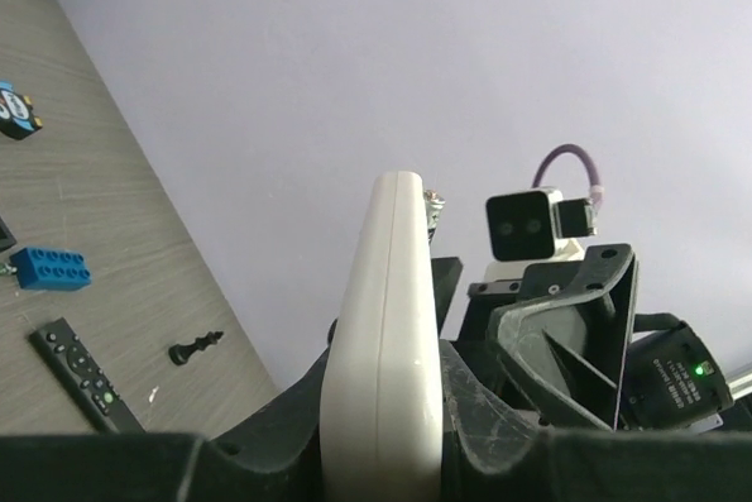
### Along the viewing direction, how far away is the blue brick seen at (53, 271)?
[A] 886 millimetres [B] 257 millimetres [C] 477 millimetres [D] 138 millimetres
[C] 477 millimetres

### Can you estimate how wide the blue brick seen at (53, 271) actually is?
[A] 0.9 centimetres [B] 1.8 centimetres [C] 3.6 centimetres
[C] 3.6 centimetres

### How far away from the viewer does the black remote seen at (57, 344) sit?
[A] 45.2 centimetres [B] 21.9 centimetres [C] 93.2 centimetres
[A] 45.2 centimetres

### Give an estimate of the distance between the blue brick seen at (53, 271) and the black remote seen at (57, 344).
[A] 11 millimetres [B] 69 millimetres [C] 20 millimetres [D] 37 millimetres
[B] 69 millimetres

